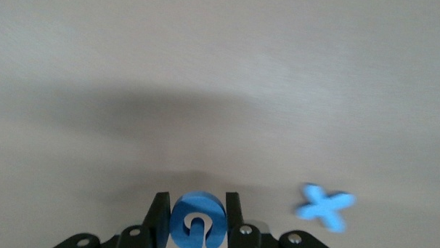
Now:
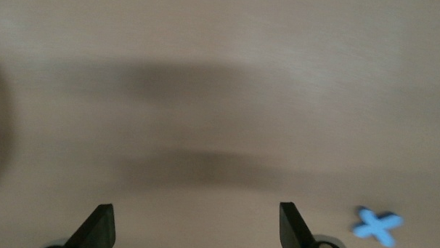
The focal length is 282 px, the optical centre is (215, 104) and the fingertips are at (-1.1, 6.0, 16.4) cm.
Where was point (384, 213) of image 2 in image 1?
[335, 191]
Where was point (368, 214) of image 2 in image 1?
[317, 192]
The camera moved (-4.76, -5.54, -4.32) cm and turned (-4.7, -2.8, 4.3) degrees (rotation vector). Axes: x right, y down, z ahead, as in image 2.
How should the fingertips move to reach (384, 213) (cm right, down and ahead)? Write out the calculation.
Same point in image 1: (335, 191)
Lens distortion: small
Corrected for the turn = (335, 191) rotated by (4.7, 2.8, -4.3) degrees = (354, 158)
Disparity in y = 158 - 213 = -55 px
Pixels from centre = 158 - 104 = 54 px
Depth = (focal length · move down - pixels from centre · move ahead) / disparity = (282 · (-5.54) - 54 · (-4.32)) / (-55) = (-1562.28 - (-233.28)) / (-55) = -1329 / (-55) = 24.2 cm
Right of the camera ≈ 14.7 cm
Down from the camera ≈ 9.4 cm
From the fingertips = (right, down, depth) - fingertips = (14.7, 9.4, 24.2) - (-1.1, 6.0, 16.4) = (15.8, 3.4, 7.8) cm
If I closed now, would that point be between the fingertips? no
